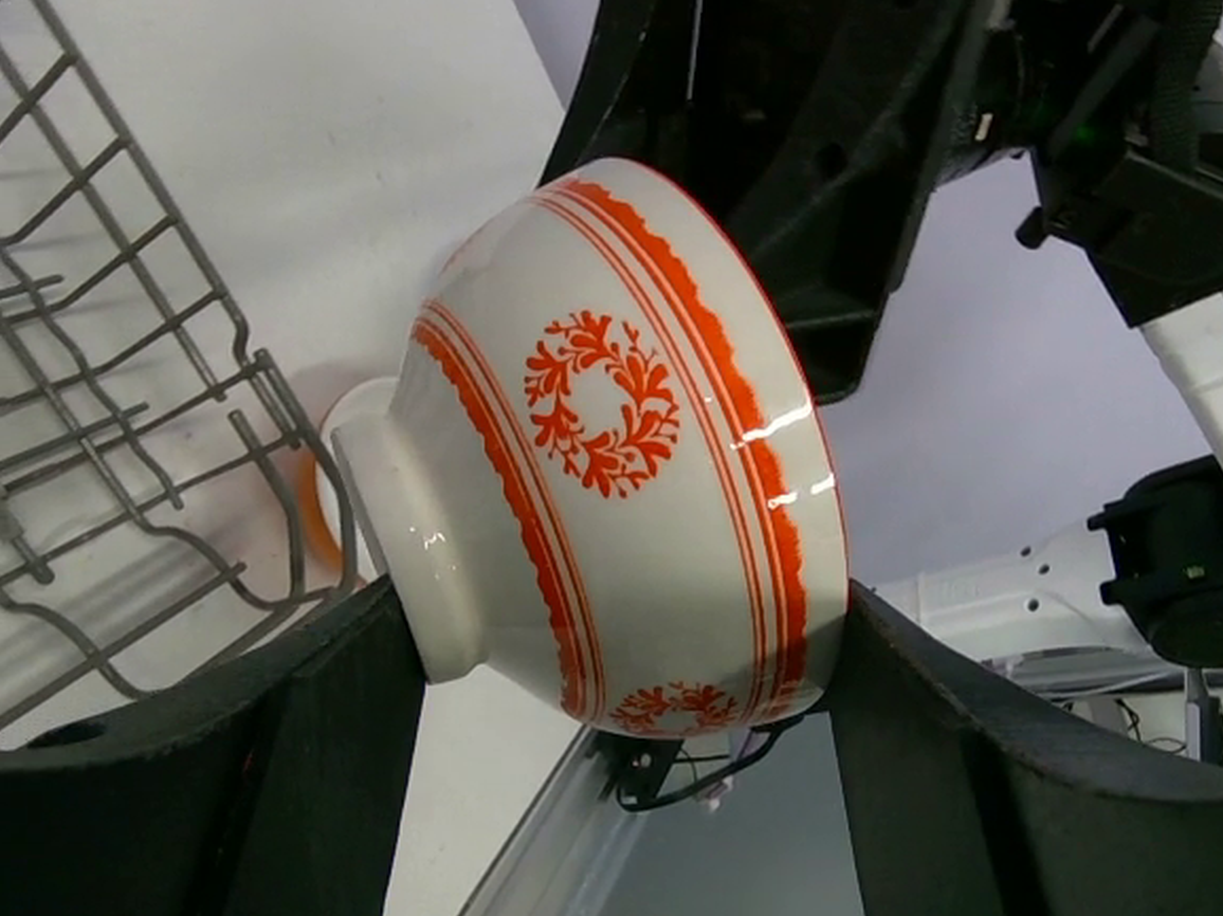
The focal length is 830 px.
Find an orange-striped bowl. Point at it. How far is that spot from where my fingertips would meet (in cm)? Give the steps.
Where the fingertips would meet: at (634, 590), depth ≈ 14.9 cm
Orange-striped bowl: at (593, 481), depth ≈ 11.7 cm
Ahead = object depth - fingertip depth = 11.7 - 14.9 = -3.2 cm
Right of the fingertips ≈ -0.5 cm
Down from the fingertips ≈ -1.9 cm
Total distance = √(ahead² + right² + down²) = √((-3.2)² + (-0.5)² + (-1.9)²) = 3.8 cm
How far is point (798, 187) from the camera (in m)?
0.168
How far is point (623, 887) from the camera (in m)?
0.560
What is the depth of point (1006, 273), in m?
0.692
